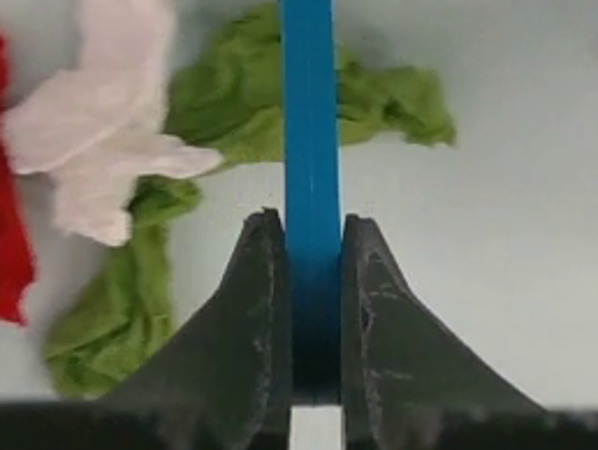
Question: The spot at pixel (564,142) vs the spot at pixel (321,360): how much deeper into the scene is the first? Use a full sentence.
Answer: The depth gap between the spot at pixel (321,360) and the farther spot at pixel (564,142) is 15.3 cm.

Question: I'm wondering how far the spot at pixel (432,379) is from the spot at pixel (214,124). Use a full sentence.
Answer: Between the spot at pixel (214,124) and the spot at pixel (432,379), the distance is 16.1 cm.

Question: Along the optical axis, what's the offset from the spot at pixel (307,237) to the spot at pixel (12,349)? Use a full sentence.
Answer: Subtracting the depth of the spot at pixel (307,237) from that of the spot at pixel (12,349) gives 14.4 cm.

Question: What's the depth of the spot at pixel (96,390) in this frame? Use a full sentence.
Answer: The range from the camera to the spot at pixel (96,390) is 26.9 cm.

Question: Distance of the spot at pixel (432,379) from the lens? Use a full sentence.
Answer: Looking through the camera, the spot at pixel (432,379) is about 8.5 cm away.

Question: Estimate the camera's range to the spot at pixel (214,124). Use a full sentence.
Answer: The depth of the spot at pixel (214,124) is 23.7 cm.

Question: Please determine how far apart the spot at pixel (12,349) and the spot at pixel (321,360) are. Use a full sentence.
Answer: The 3D distance between the spot at pixel (12,349) and the spot at pixel (321,360) comes to 19.2 cm.

